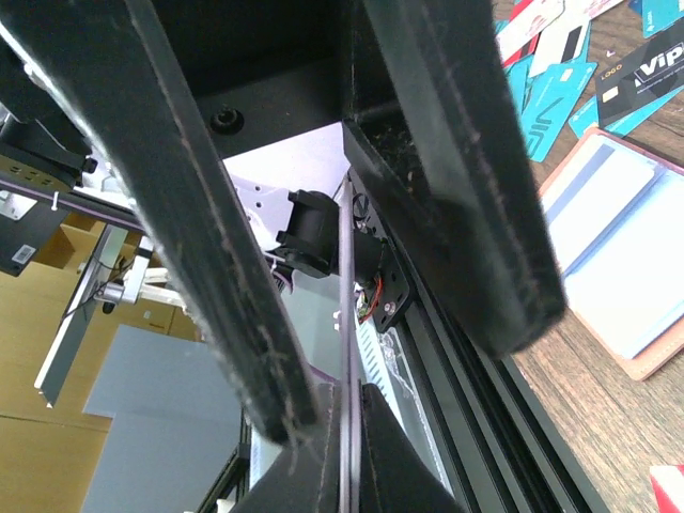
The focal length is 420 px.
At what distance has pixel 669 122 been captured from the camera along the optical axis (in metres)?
0.262

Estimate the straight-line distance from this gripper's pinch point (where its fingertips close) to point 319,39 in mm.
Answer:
85

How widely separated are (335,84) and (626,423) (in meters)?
0.245

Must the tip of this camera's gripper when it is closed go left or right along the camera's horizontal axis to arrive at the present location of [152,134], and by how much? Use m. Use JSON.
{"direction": "left", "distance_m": 0.020}

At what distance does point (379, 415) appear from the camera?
7.3cm

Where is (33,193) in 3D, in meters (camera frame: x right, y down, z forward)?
(-0.540, -0.110, 0.727)

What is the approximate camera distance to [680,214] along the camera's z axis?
0.232 meters

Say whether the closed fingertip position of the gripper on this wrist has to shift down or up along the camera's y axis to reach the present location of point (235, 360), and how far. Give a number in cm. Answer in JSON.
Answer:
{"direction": "up", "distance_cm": 2.5}

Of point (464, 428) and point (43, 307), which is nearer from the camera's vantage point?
point (464, 428)

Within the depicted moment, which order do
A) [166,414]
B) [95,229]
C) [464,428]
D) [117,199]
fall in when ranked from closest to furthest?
[464,428] → [117,199] → [166,414] → [95,229]

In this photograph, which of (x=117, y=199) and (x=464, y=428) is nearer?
(x=464, y=428)

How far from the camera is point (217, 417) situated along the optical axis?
355.8 centimetres

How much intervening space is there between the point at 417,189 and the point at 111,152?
0.148ft

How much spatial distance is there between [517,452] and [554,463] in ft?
0.093

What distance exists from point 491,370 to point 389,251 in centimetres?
21.5

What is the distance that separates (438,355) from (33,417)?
3.736m

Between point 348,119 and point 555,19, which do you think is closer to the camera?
point 348,119

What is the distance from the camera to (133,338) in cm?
373.1

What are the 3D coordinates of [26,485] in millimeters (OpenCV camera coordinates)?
(-2114, 1545, 2787)

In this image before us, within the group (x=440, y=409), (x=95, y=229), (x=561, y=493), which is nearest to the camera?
(x=561, y=493)

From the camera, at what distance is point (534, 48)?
15.91 inches

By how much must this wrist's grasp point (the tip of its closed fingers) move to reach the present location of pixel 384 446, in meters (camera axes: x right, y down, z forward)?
(0.005, -0.005, -0.032)

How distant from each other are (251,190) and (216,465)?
3475 millimetres

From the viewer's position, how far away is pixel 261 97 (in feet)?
0.321

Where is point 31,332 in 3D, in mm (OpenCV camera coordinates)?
(-2561, 635, 3424)

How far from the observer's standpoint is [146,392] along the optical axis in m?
3.487

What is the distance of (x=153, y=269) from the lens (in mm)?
1374
